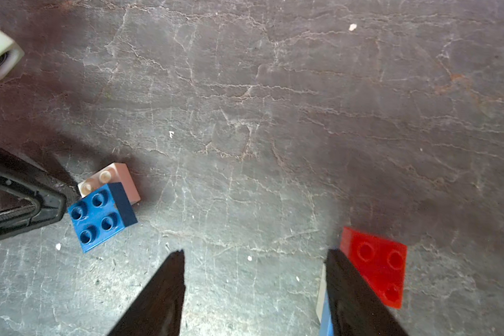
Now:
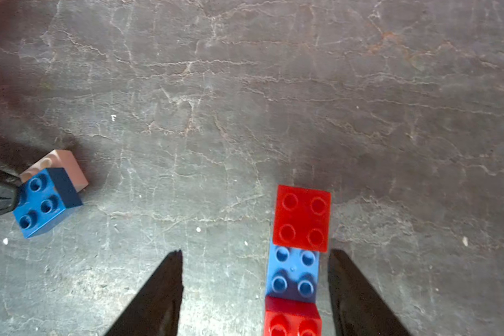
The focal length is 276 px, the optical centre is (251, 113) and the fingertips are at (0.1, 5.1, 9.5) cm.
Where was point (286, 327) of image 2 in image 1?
out of view
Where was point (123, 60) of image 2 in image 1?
[184, 77]
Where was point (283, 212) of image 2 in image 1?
[358, 262]
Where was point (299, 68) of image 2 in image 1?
[361, 103]
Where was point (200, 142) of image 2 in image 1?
[257, 169]
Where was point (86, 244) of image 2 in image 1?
[136, 259]
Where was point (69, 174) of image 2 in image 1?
[125, 189]
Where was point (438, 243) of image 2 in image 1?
[502, 304]
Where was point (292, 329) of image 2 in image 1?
out of view
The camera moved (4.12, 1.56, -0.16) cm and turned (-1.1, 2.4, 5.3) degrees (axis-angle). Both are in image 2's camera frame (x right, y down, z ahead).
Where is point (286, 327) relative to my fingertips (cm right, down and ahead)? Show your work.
In image 1: out of view, so can't triangulate
Depth by eye ≈ 15.0 cm
Right of the camera ≈ 1.9 cm
Down from the camera ≈ 10.9 cm
From the fingertips = (right, down, depth) − fingertips = (1.9, 10.9, 15.0) − (0.1, 5.1, 9.5) = (1.8, 5.8, 5.5) cm
Between the fingers? no
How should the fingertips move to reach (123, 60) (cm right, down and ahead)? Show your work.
In image 1: (184, 77)
Lens distortion: small
Without the rotation = (184, 77) rotated by (1.1, -2.4, -5.3) degrees = (168, 78)
Disparity in x = 168 − 123 = 45 px
Pixels from centre = 168 − 251 = -83 px
Depth = (focal length × move right − pixels from centre × move ahead) ÷ disparity = (276 × 4.12 − (-83) × (-0.16)) ÷ 45 = (1137.12 − 13.28) ÷ 45 = 1123.84 ÷ 45 = 25.0 cm
Right of the camera ≈ -11.6 cm
Down from the camera ≈ -4.5 cm
From the fingertips = (right, down, depth) − fingertips = (-11.6, -4.5, 25.0) − (0.1, 5.1, 9.5) = (-11.7, -9.6, 15.5) cm
Between the fingers? no
